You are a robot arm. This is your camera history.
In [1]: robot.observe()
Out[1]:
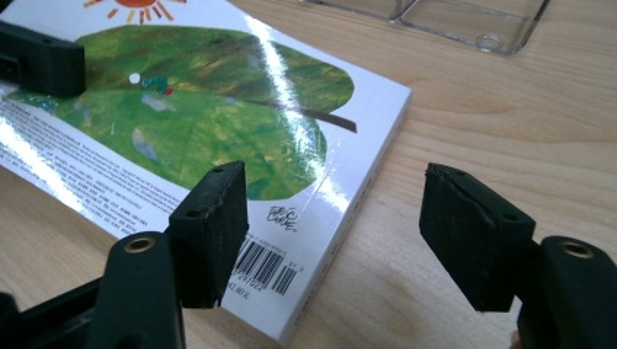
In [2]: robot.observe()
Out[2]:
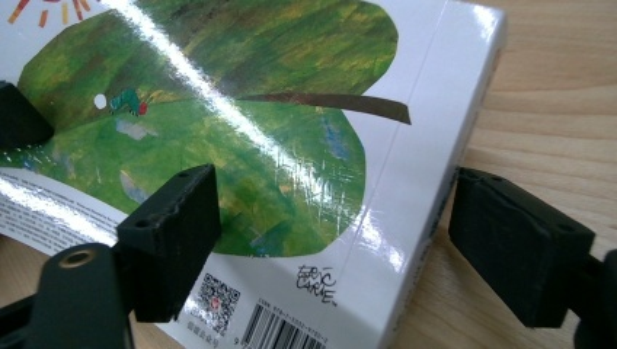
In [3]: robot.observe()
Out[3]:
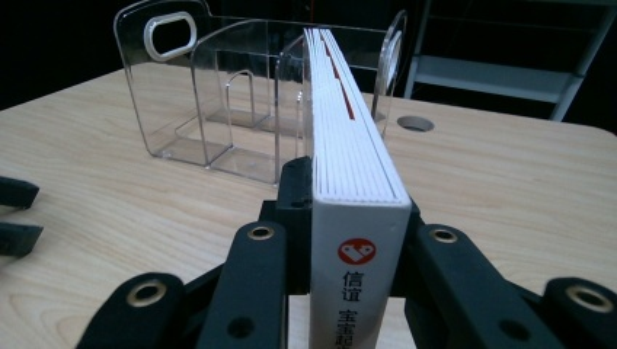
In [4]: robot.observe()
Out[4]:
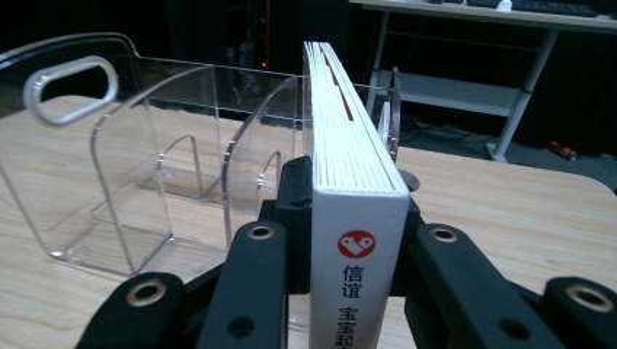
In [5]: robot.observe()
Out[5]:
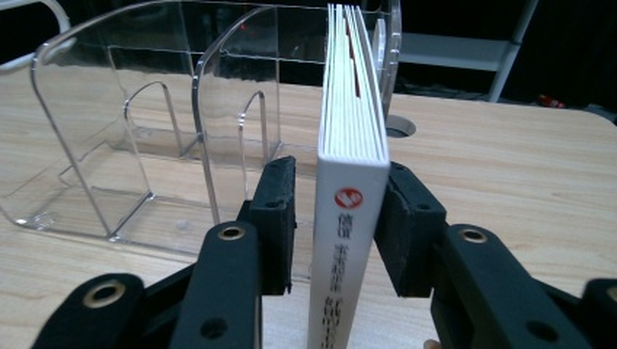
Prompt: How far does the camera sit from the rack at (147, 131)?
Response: Approximately 31.9 centimetres

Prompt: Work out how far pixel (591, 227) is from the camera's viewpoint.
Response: Approximately 23.4 centimetres

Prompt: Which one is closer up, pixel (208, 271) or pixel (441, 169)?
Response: Pixel (208, 271)

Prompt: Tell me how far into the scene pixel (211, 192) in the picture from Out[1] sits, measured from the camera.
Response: Approximately 8.1 centimetres

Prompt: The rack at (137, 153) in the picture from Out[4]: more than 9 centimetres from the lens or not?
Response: Yes

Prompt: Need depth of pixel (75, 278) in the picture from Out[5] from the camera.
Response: Approximately 19.3 centimetres

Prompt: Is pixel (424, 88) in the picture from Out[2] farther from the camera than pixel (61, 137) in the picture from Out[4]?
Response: No

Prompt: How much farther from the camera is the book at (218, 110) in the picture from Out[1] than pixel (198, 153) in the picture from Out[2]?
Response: 5.2 centimetres

